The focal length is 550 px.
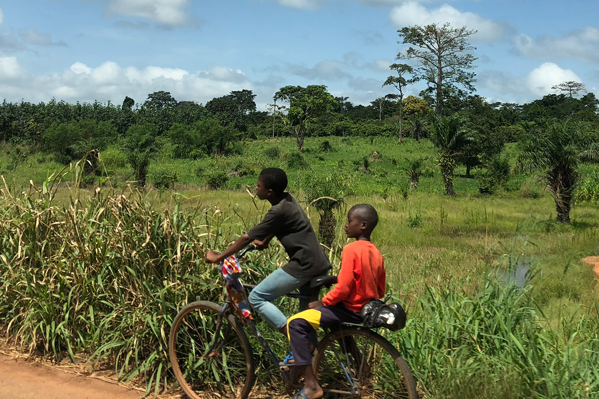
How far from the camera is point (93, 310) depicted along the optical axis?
412 cm

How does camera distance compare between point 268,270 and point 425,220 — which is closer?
point 268,270

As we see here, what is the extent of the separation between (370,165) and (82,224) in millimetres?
29891

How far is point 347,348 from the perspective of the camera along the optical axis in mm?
3141

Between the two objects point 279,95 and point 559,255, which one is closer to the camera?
point 559,255

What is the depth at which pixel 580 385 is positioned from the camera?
312 centimetres

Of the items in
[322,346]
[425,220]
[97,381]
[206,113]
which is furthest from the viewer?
[206,113]

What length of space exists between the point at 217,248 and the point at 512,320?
7.21 feet

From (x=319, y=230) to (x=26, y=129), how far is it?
3903 centimetres

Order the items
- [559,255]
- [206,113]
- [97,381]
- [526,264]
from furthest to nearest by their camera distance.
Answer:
[206,113] → [559,255] → [526,264] → [97,381]

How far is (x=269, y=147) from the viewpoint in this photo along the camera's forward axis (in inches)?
1668

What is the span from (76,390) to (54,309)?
0.88 meters

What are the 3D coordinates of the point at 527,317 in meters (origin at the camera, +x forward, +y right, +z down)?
(3.96, 1.65, 0.86)

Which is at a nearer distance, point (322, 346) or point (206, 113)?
point (322, 346)

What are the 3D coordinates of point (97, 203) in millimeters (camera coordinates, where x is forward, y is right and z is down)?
(4742, -1759, 37)

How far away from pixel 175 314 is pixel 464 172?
32.6 meters

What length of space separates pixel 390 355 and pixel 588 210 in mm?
20252

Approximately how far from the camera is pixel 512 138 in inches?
1836

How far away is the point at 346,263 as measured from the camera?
9.57ft

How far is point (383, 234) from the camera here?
14016 mm

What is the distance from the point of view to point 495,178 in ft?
86.5

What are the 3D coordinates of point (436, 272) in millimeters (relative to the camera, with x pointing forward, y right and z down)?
(8938, 2244, 1190)

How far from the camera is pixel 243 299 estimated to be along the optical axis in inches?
131
